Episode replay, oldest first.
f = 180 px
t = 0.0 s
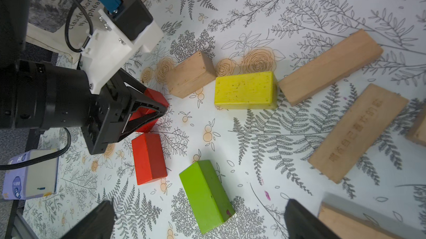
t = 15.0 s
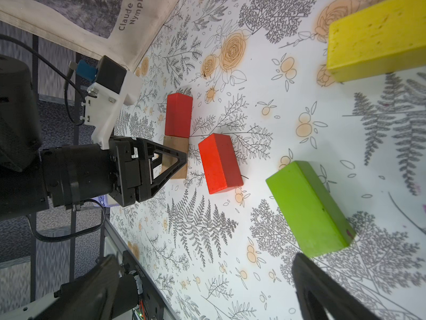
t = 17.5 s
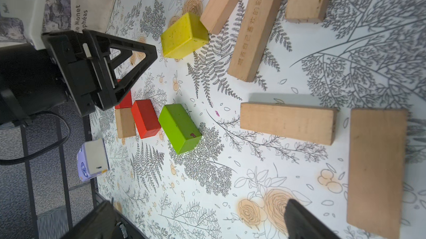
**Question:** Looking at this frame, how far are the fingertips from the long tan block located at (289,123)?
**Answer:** Close to 0.100 meters.

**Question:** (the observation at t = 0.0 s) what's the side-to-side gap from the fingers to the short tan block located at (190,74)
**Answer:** For the short tan block located at (190,74): 0.009 meters left.

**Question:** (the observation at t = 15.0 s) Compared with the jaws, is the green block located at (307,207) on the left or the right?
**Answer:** Confirmed: right.

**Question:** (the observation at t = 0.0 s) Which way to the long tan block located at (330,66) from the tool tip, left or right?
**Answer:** Hmm, right.

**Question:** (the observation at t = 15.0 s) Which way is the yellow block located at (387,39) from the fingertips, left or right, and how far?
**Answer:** Roughly 0.104 meters right.

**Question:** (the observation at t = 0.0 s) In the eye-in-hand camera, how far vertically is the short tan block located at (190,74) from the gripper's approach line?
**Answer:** 0.025 meters up in the tool frame.

